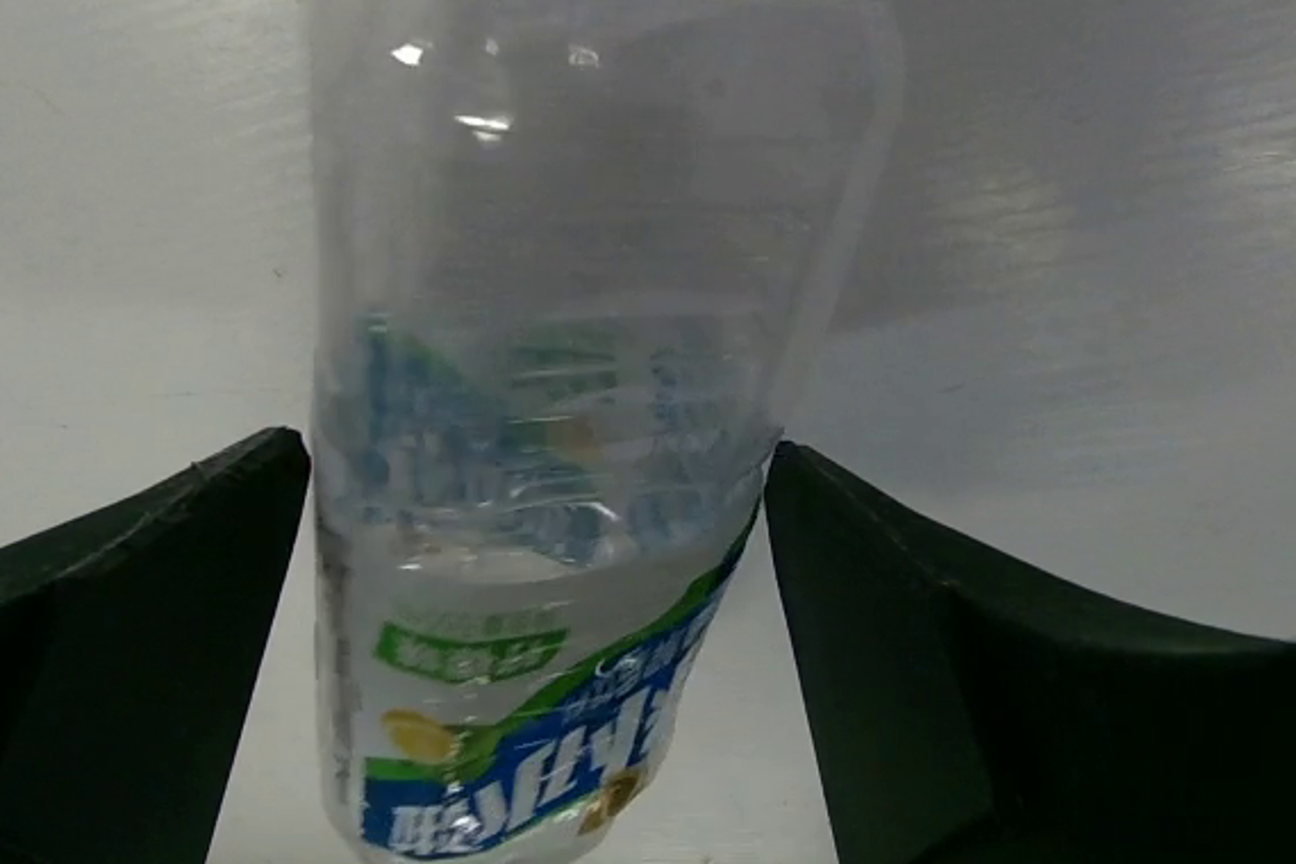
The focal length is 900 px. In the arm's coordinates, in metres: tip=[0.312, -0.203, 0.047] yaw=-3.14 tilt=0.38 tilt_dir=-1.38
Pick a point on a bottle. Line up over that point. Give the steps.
Bottle: at (569, 369)
Where the gripper would land: (532, 451)
Error right in the picture: about 0.006 m
Error up in the picture: about 0.021 m
Picture right, in the arm's axes = (cos(yaw), sin(yaw)) = (cos(-3.14), sin(-3.14)) = (-1.000, -0.002)
Picture up, in the arm's axes = (-sin(yaw), cos(yaw)) = (0.002, -1.000)
Move = error right * picture right + error up * picture up = 0.006 * (-1.000, -0.002) + 0.021 * (0.002, -1.000) = (-0.006, -0.021) m
New position = tip + move = (0.312, -0.203) + (-0.006, -0.021) = (0.306, -0.224) m
Length of the move = sqrt((-0.006)^2 + (-0.021)^2) = 0.022 m
Lined up to begin with (within 0.02 m)? 0.022 >= 0.02, so no
